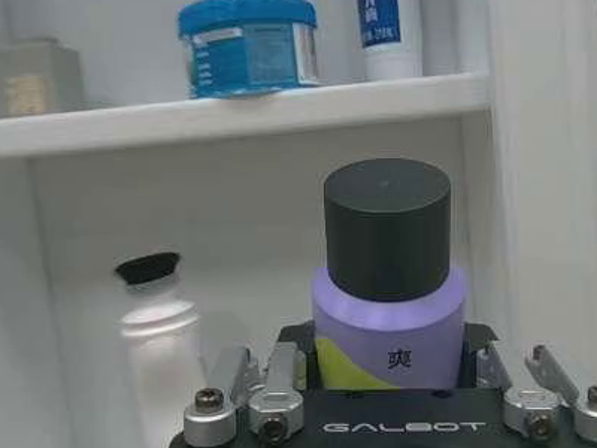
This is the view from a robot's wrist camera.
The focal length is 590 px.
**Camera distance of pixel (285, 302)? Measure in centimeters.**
34.4 cm

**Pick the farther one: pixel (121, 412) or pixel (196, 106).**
pixel (121, 412)

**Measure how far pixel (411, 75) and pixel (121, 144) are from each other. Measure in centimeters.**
14.9 cm

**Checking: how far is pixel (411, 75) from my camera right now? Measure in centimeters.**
30.3 cm

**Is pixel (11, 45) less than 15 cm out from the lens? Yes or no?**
no

